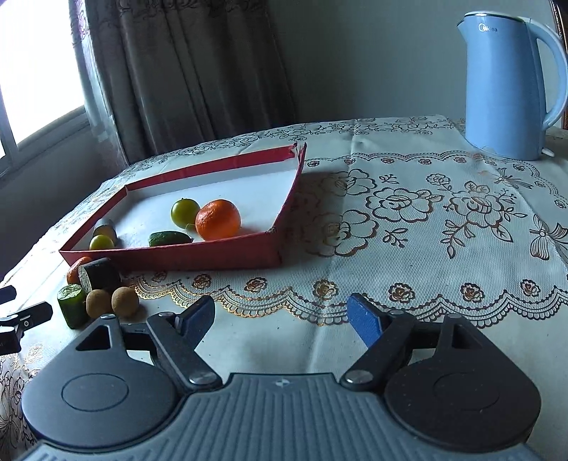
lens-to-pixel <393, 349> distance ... 6.7 centimetres
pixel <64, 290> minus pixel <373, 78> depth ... -71.9 centimetres
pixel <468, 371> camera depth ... 4.9 centimetres
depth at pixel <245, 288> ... 19.9 centimetres
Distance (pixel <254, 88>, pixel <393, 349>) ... 127.4 centimetres
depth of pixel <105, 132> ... 73.4 centimetres
